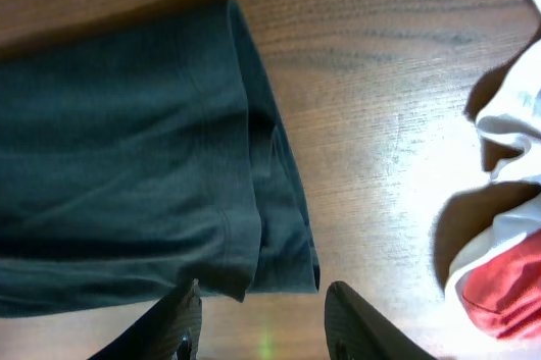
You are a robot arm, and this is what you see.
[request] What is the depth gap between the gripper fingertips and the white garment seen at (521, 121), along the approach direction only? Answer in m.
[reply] Approx. 0.081 m.
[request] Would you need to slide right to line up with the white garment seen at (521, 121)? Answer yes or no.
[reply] Yes
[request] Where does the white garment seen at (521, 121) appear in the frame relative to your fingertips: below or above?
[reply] Above.
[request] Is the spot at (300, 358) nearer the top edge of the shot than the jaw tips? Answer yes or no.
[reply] No.
